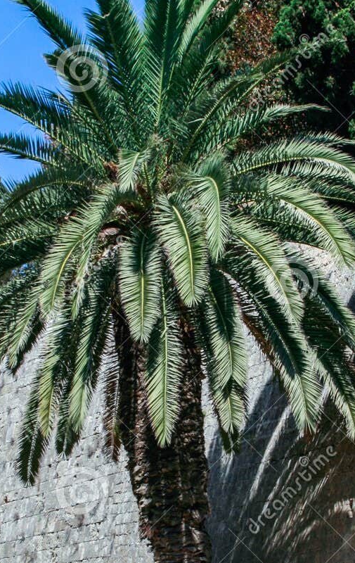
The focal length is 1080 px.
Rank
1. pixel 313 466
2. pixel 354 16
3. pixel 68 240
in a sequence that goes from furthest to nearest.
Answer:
pixel 354 16
pixel 313 466
pixel 68 240

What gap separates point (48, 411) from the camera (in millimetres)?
9373

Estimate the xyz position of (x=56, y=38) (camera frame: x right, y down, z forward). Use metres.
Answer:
(-1.12, -2.24, 10.36)

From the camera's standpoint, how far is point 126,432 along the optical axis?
10694 millimetres

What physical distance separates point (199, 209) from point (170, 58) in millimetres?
1641

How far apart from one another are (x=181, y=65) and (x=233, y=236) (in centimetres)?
181

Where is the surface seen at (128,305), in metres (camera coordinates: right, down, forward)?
(-0.41, 0.20, 9.08)

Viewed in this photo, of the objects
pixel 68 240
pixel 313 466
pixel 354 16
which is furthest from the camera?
pixel 354 16

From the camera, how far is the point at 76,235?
926cm

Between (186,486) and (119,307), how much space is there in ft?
6.00

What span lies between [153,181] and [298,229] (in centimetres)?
138

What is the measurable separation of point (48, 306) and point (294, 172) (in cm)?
282

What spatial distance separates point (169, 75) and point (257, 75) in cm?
83

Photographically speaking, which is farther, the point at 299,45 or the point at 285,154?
the point at 299,45

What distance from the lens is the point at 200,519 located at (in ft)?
33.4

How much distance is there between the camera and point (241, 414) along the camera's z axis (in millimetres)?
9277

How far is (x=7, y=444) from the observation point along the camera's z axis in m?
17.7

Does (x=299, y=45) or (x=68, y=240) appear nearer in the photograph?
(x=68, y=240)

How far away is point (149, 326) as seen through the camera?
885 cm

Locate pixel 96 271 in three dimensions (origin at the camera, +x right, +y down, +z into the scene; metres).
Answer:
(-0.74, -0.08, 9.95)

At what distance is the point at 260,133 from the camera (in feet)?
61.0

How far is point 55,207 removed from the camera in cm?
1011
